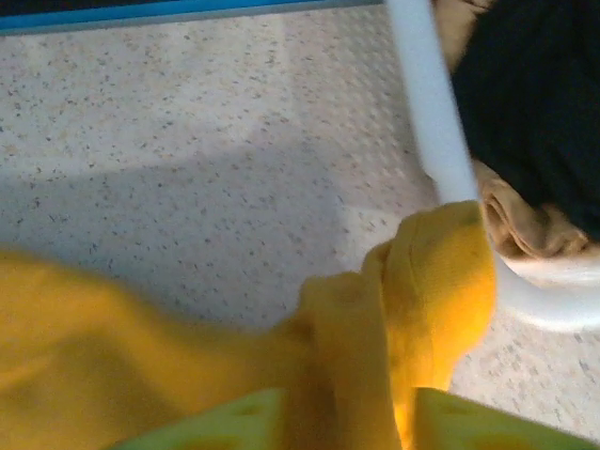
Need the left-right offset of the fabric seen at (100,368) wrt the fingertips.
Options: 12.1 centimetres right | 12.1 centimetres left
Answer: 12.1 centimetres left
Along the line the hand is pointing, how far ahead of the fingertips does the fabric seen at (100,368) lie?
Options: 2.4 centimetres | 4.6 centimetres | 8.9 centimetres
Answer: 8.9 centimetres
